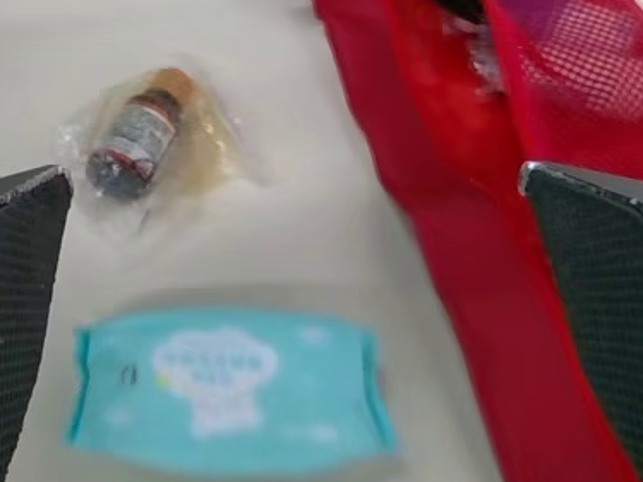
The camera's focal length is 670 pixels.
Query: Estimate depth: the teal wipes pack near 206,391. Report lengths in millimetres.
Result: The teal wipes pack near 206,391 sits about 204 millimetres away.
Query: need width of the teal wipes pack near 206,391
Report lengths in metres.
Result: I'd put it at 0.050 metres.
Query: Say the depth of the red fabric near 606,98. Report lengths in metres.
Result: The camera is 0.280 metres from the red fabric near 606,98.
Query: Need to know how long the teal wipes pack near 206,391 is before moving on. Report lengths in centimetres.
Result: Roughly 9.3 centimetres at its longest.
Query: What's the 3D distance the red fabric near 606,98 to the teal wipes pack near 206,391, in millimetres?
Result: 206 millimetres
